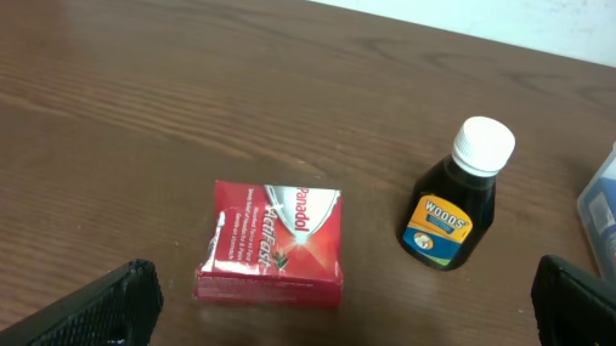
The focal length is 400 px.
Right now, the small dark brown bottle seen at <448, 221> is 16.7 cm from the gripper tips.
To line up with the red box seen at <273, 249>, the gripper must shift left.
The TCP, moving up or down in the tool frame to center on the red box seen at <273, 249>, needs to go 9.0 cm down.
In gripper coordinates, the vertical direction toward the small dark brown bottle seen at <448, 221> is down.
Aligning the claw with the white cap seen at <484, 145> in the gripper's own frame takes 8.0 cm to the right and 2.5 cm down.
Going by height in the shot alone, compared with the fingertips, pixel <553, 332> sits lower.
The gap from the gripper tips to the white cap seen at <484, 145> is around 14.7 cm.
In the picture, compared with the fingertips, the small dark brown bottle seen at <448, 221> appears higher.
